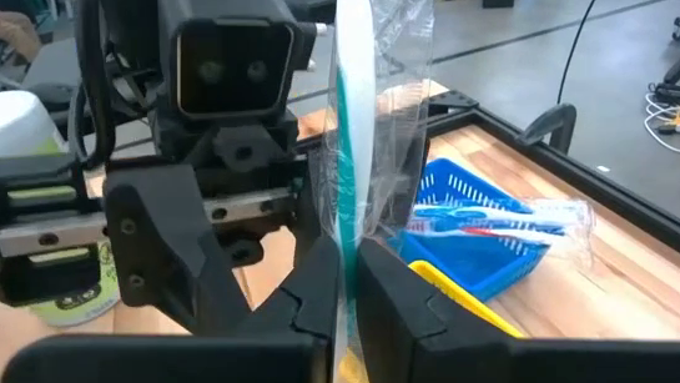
front-most of the spot at pixel (498, 228), the spot at pixel (156, 164): spot at pixel (156, 164)
the spot at pixel (585, 55) depth from viewpoint (mm): 2753
the spot at pixel (363, 156)/the spot at pixel (277, 60) closer to camera: spot at pixel (363, 156)
